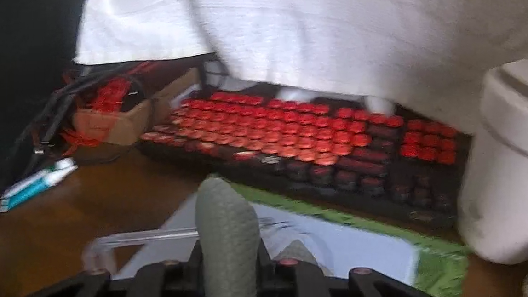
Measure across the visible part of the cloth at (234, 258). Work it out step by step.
Physical span ≈ 1.7 cm
Opposite edges: (203, 260), (257, 258)
Span in the image = √((257 - 203)² + (260 - 258)²) = 54 px
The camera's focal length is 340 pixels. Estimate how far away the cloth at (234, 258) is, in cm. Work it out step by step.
Depth = focal length · physical span / span in the image = 340 · 1.7 / 54 = 10.7 cm
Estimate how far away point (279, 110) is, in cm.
38.7
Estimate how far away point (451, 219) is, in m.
0.23
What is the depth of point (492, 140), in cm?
17.3
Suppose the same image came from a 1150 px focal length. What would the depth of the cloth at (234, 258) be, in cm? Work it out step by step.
Depth = focal length · physical span / span in the image = 1150 · 1.7 / 54 = 36.2 cm
